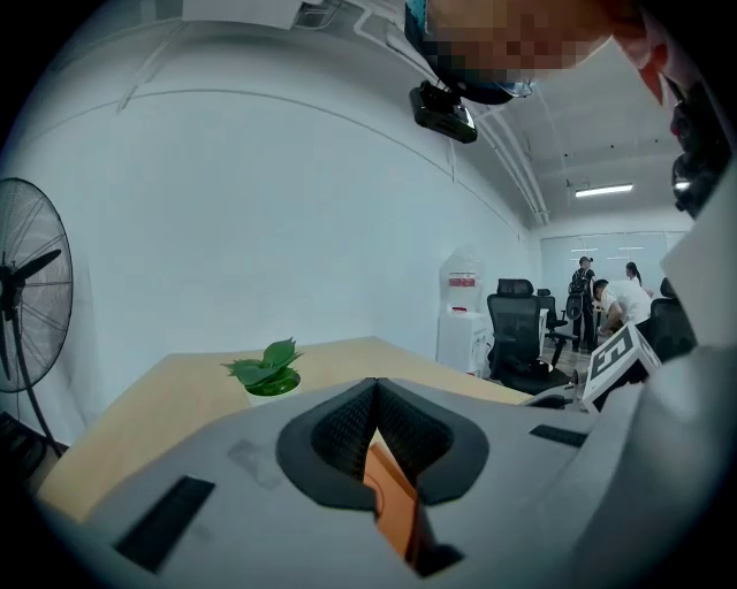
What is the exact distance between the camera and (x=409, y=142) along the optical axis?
1.090 metres

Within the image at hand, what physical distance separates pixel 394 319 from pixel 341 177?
0.861 m

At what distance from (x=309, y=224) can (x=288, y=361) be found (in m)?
0.655

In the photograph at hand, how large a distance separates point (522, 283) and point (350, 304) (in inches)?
58.02

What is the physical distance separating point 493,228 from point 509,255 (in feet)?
2.382

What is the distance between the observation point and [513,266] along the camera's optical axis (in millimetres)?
2354

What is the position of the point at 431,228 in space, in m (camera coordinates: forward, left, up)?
(1.208, -0.437, 0.494)

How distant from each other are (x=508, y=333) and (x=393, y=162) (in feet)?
5.133

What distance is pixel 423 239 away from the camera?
3.824ft

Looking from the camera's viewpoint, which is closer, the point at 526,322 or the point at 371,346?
the point at 371,346

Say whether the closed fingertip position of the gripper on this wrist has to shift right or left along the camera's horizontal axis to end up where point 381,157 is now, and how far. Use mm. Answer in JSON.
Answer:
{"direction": "right", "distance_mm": 53}

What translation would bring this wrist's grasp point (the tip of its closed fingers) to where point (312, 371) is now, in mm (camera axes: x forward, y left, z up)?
(413, 201, -195)

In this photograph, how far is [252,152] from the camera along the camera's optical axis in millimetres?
572

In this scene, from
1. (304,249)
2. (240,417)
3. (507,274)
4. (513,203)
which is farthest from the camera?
(513,203)

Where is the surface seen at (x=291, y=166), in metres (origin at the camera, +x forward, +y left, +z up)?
(0.679, 0.385, 0.618)

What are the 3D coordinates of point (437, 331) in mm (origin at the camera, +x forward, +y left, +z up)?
(1281, -499, -288)

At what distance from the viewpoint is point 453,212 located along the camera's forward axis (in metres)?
1.379

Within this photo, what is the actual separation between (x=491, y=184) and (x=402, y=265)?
7.351ft

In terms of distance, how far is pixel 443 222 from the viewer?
129.9 cm

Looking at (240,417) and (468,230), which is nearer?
(240,417)

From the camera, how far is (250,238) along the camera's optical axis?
618 millimetres

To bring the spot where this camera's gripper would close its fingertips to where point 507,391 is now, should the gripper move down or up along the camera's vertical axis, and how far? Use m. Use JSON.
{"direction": "down", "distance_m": 0.211}

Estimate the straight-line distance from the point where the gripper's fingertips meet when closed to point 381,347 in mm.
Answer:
679

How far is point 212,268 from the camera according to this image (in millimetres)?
542

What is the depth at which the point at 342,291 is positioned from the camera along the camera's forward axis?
856 mm

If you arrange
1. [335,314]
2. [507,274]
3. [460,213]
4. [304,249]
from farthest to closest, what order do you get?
[507,274]
[460,213]
[335,314]
[304,249]

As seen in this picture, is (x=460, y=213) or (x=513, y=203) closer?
(x=460, y=213)
